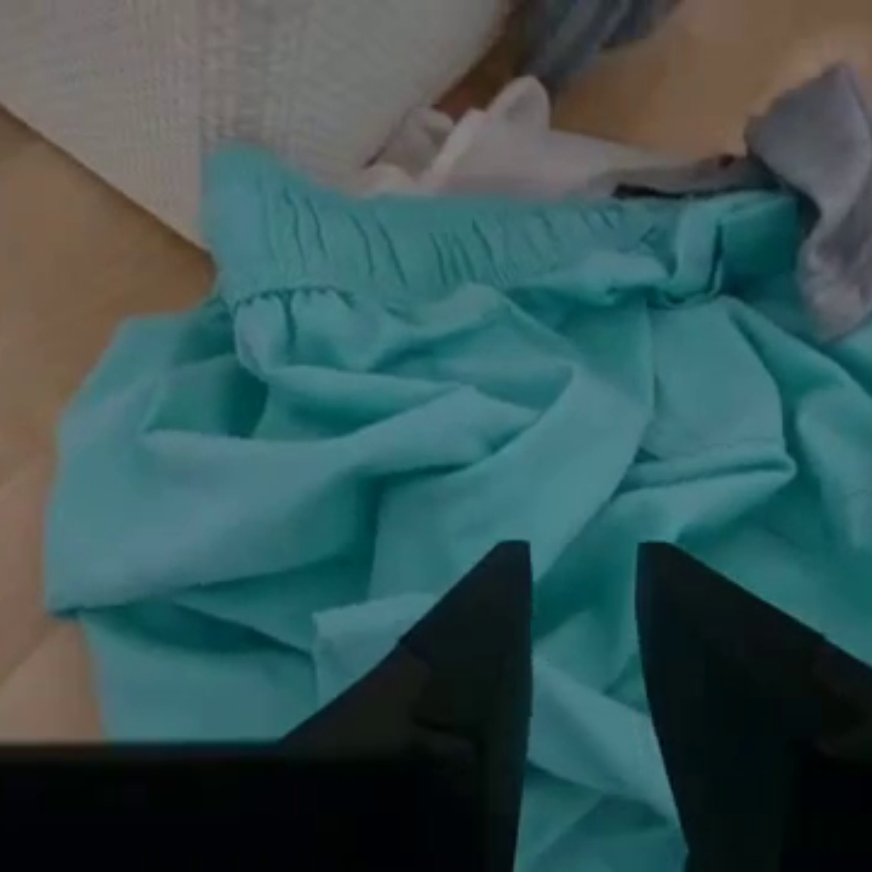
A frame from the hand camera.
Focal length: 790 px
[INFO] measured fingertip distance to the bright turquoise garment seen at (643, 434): 11.6 cm
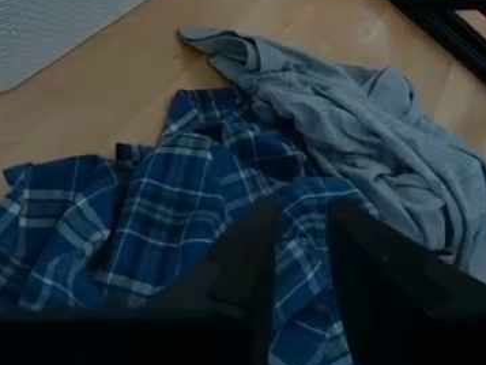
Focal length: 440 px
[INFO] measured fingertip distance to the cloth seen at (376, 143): 27.8 cm
